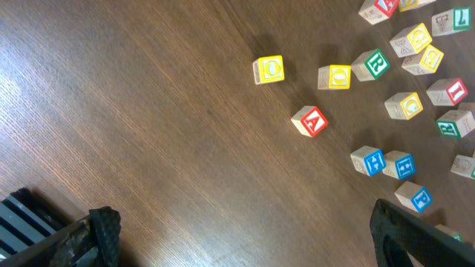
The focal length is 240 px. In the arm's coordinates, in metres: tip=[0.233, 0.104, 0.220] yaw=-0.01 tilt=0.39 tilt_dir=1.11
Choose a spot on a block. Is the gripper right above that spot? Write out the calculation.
Block: pixel (309, 119)
Spot straight below the gripper: (205, 141)
Offset right in the image ≈ 0.132 m
Offset up in the image ≈ 0.030 m
Image right, in the arm's axes = (cos(yaw), sin(yaw)) = (cos(-0.01), sin(-0.01)) = (1.000, -0.010)
Image up, in the arm's axes = (-sin(yaw), cos(yaw)) = (0.010, 1.000)
Move = offset right · image right + offset up · image up = 0.132 · (1.000, -0.010) + 0.030 · (0.010, 1.000) = (0.132, 0.029) m
New position = tip + move = (0.233, 0.104) + (0.132, 0.029) = (0.365, 0.133) m
Length of the move = √(0.132² + 0.029²) = 0.135 m
Lined up (within 0.02 m)? 0.135 ≥ 0.02, so no
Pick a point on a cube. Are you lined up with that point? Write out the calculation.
Cube: pixel (413, 39)
Spot straight below the gripper: (205, 141)
Offset right in the image ≈ 0.280 m
Offset up in the image ≈ 0.141 m
Image right, in the arm's axes = (cos(yaw), sin(yaw)) = (cos(-0.01), sin(-0.01)) = (1.000, -0.010)
Image up, in the arm's axes = (-sin(yaw), cos(yaw)) = (0.010, 1.000)
Move = offset right · image right + offset up · image up = 0.280 · (1.000, -0.010) + 0.141 · (0.010, 1.000) = (0.281, 0.138) m
New position = tip + move = (0.233, 0.104) + (0.281, 0.138) = (0.514, 0.242) m
Length of the move = √(0.281² + 0.138²) = 0.313 m
Lined up (within 0.02 m)? 0.313 ≥ 0.02, so no
